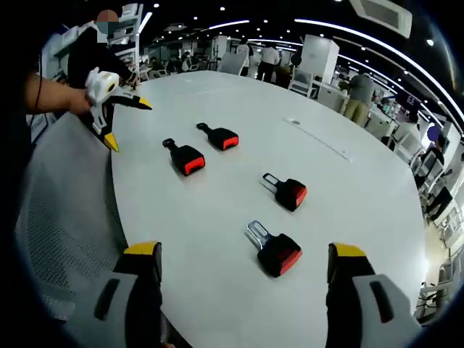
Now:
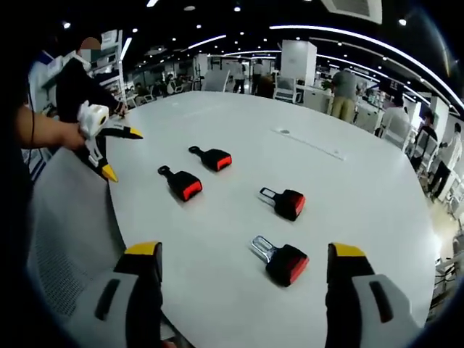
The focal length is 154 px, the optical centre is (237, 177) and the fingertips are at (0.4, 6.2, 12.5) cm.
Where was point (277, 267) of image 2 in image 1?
[270, 256]
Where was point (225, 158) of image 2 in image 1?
[232, 138]
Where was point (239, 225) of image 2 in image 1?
[237, 207]
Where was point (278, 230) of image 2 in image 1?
[275, 218]
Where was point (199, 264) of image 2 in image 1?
[192, 244]
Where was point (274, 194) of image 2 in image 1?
[277, 181]
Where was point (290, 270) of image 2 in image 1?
[282, 261]
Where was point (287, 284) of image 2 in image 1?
[277, 275]
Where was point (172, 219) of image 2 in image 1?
[171, 193]
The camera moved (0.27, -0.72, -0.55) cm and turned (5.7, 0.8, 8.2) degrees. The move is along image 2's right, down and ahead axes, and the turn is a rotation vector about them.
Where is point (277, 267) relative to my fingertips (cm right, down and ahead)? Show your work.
Same point in image 1: (270, 256)
Lens distortion: too large to triangulate
Estimated depth ≈ 16.7 cm
Right of the camera ≈ 5.1 cm
Down from the camera ≈ 11.5 cm
Offset = (right, down, depth) − fingertips = (5.1, 11.5, 16.7) − (0.4, 6.2, 12.5) = (4.7, 5.3, 4.2) cm
Between the fingers? no
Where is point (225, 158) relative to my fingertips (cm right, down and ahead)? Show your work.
Same point in image 1: (232, 138)
Lens distortion: small
Corrected for the turn = (232, 138) rotated by (-5.7, -0.8, -8.2) degrees = (226, 155)
Shift in y = 155 − 158 = -3 px, too small to triangulate
Estimated depth ≈ 36.0 cm
Right of the camera = (x − centre x) × depth ÷ focal length = (225 − 237) × 36.0 ÷ 154 = -2.8 cm
Down from the camera = (y − centre y) × depth ÷ focal length = (158 − 177) × 36.0 ÷ 154 = -4.4 cm
Offset = (right, down, depth) − fingertips = (-2.8, -4.4, 36.0) − (0.4, 6.2, 12.5) = (-3.2, -10.6, 23.5) cm
Between the fingers? no
